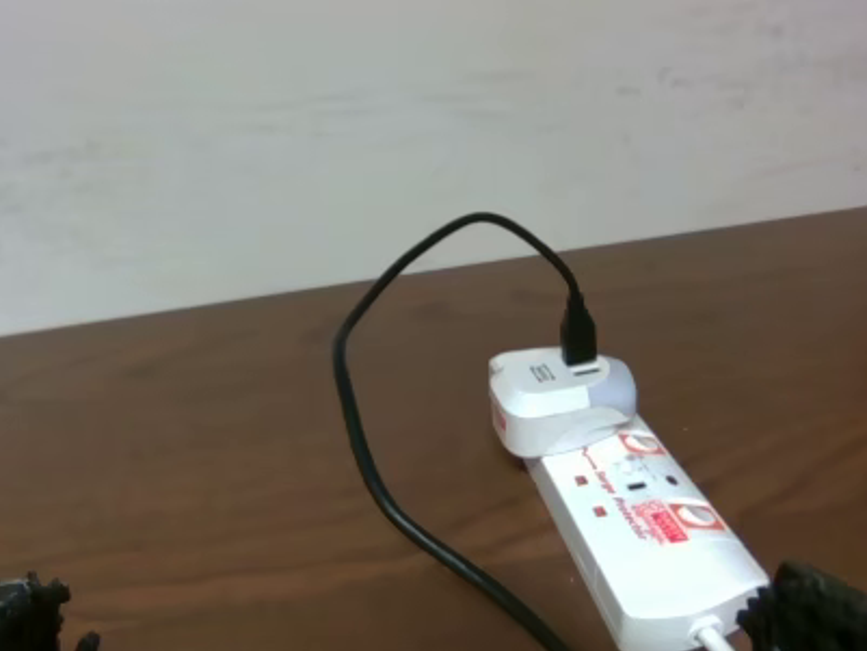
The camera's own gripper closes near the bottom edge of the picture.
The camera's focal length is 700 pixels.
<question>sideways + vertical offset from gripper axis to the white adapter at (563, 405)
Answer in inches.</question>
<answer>The gripper should go 3.2 in right and 3.1 in down.</answer>
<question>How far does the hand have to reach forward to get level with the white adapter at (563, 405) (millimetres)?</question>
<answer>232 mm.</answer>
